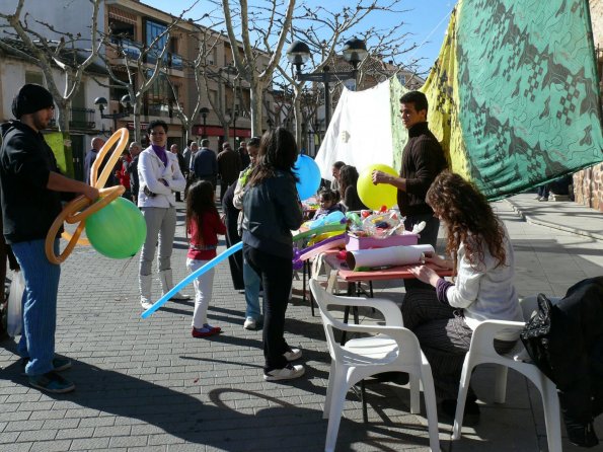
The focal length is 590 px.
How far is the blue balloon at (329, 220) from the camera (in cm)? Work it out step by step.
Opposite edges: (308, 226), (344, 215)
Real size ~ 33.0 cm
Apparent size = sqrt((344 - 308)**2 + (226 - 215)**2) = 38 px
Distance from the camera = focal length * real size / apparent size = 590 * 33.0 / 38 = 512.4 cm
